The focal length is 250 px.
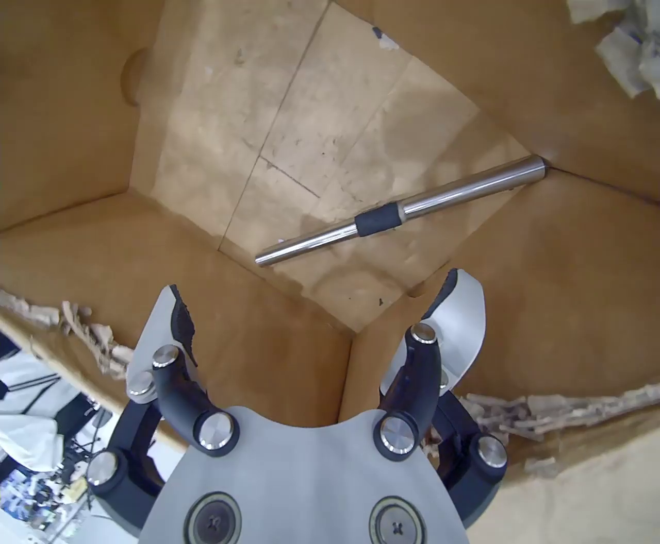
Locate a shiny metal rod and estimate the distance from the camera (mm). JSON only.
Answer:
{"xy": [402, 210], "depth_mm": 177}

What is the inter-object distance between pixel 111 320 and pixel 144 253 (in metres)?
0.067

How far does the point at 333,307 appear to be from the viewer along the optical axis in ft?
0.829

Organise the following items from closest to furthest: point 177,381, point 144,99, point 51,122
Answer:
point 177,381 → point 51,122 → point 144,99

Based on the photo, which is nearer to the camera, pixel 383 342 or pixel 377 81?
pixel 377 81

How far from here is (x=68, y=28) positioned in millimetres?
125

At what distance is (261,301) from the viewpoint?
0.788ft

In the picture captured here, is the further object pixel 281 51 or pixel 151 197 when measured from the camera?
pixel 151 197

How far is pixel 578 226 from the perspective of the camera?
0.107 metres

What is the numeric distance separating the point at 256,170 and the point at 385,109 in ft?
0.359

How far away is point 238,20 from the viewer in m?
0.157

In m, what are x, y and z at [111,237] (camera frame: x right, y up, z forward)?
(-0.168, 0.024, 0.203)

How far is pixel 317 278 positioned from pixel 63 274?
18.9cm

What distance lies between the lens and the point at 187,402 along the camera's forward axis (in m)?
0.066

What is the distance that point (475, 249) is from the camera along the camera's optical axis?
0.563ft

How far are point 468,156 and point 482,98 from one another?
35 millimetres

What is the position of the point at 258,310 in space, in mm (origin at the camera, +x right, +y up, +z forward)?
(-53, -42, 231)

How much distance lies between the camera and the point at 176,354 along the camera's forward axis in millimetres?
73
